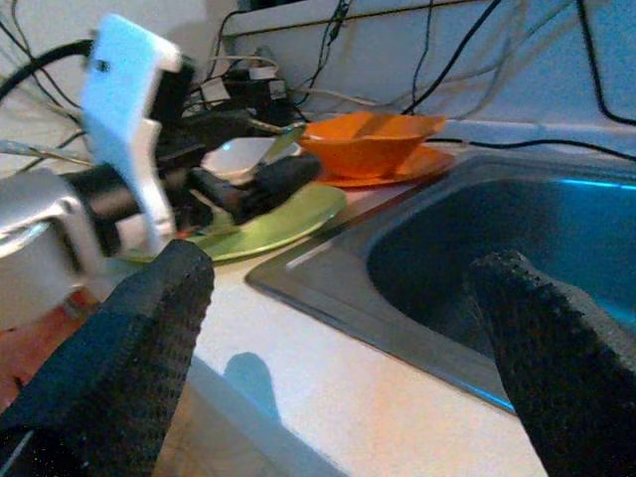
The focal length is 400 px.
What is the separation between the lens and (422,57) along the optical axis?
22.76 inches

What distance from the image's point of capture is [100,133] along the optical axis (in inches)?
7.57

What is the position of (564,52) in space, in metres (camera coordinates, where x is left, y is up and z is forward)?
(-0.289, 0.212, 0.463)

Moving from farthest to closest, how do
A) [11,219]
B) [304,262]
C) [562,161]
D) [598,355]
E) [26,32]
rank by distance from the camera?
[26,32], [562,161], [304,262], [11,219], [598,355]

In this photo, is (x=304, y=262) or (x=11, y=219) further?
(x=304, y=262)

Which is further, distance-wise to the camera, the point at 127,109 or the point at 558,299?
the point at 127,109

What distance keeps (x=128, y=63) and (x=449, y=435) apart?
0.676 feet

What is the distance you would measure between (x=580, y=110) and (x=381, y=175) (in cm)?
25.8

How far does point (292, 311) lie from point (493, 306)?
0.170 m

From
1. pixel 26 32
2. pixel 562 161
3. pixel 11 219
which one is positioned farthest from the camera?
pixel 26 32

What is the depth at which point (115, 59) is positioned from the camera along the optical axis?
17.8 centimetres

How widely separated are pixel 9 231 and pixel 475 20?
0.553 m

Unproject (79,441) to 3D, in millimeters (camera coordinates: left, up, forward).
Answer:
(31, -27, 52)

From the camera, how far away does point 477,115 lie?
56.5cm

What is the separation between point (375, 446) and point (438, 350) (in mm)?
64

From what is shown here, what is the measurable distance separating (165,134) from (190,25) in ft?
2.476

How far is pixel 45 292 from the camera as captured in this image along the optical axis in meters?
0.175

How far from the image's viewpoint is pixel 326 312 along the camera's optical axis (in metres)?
0.240

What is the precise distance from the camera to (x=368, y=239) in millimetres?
332

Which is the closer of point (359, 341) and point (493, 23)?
point (359, 341)

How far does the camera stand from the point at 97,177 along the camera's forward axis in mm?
194

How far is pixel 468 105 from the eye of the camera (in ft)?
1.860

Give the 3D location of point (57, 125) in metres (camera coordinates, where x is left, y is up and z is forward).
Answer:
(0.473, 0.197, 0.723)
